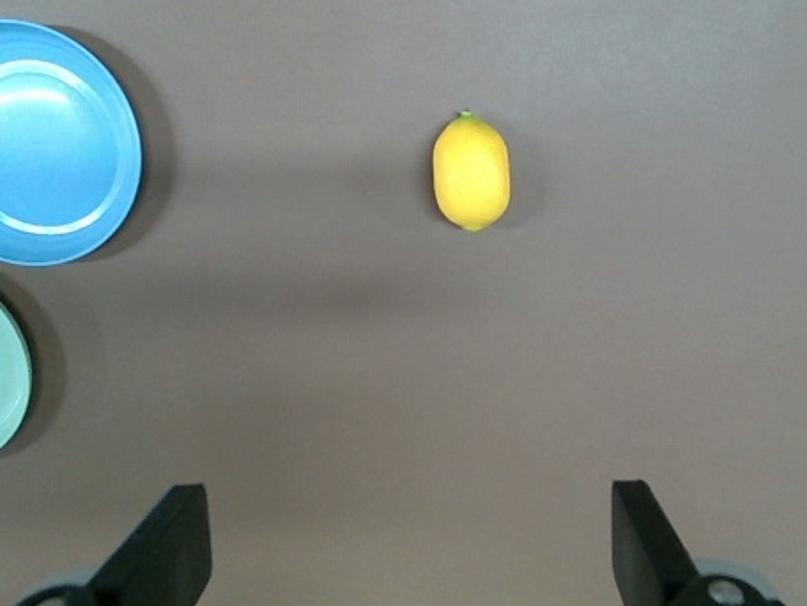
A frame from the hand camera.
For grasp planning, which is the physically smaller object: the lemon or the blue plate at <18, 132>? The lemon
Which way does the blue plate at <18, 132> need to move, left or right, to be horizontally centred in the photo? Right
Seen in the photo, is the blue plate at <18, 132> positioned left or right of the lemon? Left
